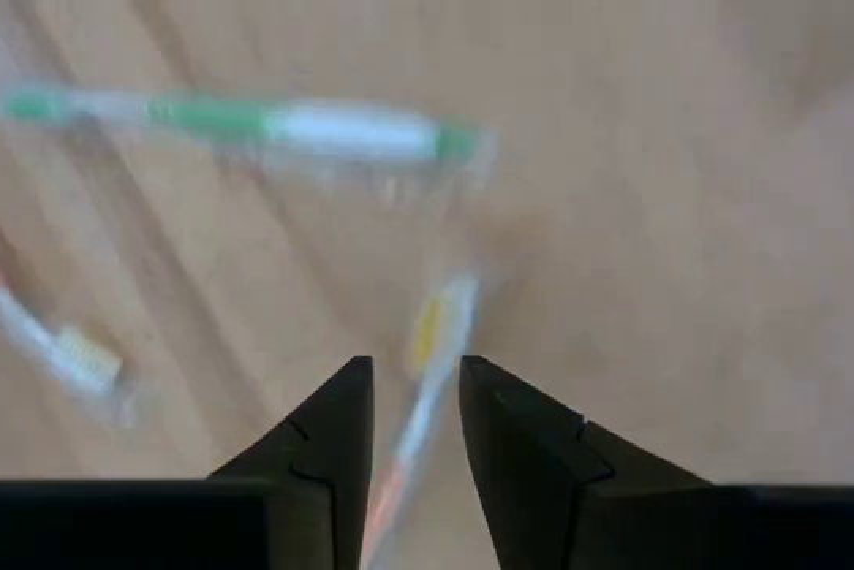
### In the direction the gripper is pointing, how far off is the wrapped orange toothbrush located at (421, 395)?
5.8 centimetres forward.

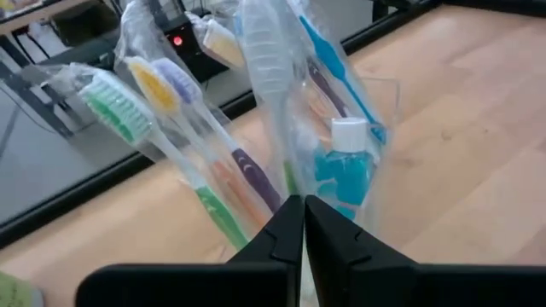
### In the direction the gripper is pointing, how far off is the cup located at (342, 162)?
6.5 centimetres forward.

